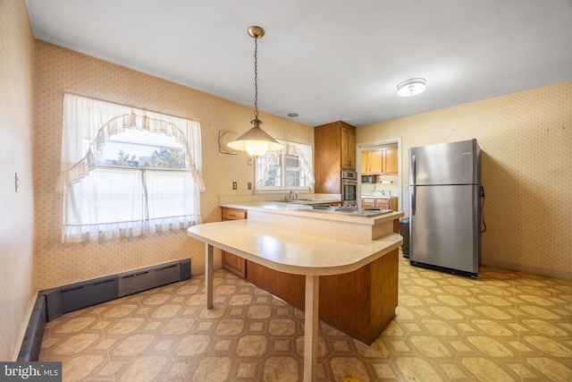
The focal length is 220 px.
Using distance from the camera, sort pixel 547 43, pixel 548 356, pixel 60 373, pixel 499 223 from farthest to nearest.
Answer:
pixel 499 223 → pixel 547 43 → pixel 548 356 → pixel 60 373

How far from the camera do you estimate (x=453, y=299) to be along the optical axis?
2.15m

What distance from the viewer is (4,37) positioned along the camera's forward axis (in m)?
1.10

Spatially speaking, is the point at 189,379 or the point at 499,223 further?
the point at 499,223

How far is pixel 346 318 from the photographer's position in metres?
1.66

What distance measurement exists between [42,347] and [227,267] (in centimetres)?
174

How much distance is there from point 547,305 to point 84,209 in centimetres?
443

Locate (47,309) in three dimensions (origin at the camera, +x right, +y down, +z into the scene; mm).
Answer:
(-1994, 995, 1811)

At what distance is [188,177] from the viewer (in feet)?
8.95

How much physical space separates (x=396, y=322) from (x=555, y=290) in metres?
2.05

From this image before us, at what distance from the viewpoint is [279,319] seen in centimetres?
187

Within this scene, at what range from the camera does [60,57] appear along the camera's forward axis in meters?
1.96

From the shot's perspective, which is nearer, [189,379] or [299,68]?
[189,379]

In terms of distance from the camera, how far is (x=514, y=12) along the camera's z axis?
1556mm

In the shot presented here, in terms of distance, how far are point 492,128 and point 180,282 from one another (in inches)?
183

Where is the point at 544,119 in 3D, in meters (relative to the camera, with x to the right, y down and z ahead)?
(3.23, -0.89, 2.70)

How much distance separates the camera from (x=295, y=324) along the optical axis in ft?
5.91

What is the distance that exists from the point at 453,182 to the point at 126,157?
3.86 metres

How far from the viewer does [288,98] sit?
3.09 metres

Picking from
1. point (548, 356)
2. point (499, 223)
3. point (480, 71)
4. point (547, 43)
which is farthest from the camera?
point (499, 223)

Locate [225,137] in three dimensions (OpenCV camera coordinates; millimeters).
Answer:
(-853, -758, 3057)

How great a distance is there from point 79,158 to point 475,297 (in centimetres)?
408

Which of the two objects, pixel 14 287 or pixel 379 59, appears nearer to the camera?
pixel 14 287
